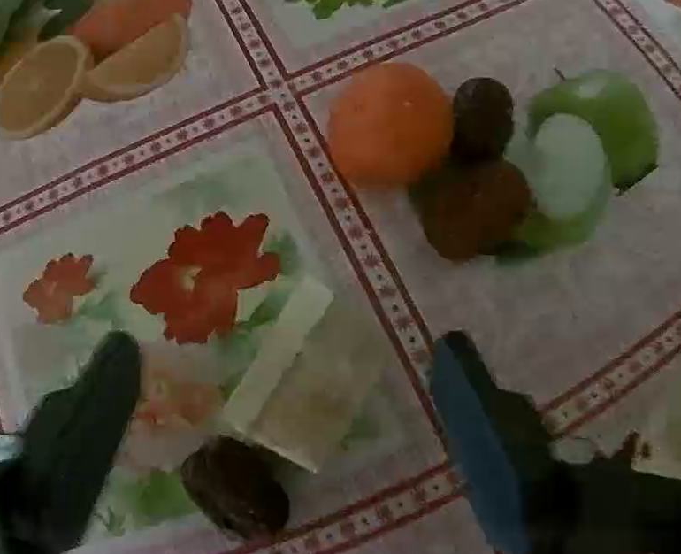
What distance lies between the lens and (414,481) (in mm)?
127

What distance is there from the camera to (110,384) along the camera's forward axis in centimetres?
9.6

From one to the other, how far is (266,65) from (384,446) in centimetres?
12.2

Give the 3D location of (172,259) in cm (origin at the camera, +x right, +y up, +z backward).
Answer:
(-4.7, 0.4, -14.8)

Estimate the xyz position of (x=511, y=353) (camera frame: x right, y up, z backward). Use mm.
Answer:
(44, -20, -135)

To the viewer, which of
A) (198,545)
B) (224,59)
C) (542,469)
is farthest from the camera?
(224,59)

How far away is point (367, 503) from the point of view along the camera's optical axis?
0.126 meters

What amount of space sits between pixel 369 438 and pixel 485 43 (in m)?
0.127

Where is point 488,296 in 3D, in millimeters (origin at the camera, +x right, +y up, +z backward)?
(39, -6, -140)

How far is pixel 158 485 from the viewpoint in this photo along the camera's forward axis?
0.129m

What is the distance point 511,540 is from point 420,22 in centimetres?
15.7

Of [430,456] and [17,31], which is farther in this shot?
[17,31]

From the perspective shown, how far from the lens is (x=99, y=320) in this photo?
0.470ft

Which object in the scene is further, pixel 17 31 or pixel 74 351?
pixel 17 31

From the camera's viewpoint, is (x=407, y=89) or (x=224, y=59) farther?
(x=224, y=59)

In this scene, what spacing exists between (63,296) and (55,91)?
81 millimetres

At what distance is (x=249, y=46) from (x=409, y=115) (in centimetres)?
7.4

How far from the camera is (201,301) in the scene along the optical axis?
5.67 inches

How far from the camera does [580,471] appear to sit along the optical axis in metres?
0.077

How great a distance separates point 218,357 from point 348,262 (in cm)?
4.3

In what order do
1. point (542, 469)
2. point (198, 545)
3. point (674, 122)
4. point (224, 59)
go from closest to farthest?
point (542, 469) < point (198, 545) < point (674, 122) < point (224, 59)

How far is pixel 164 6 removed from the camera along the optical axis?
0.591 feet

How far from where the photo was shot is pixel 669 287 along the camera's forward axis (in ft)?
0.442
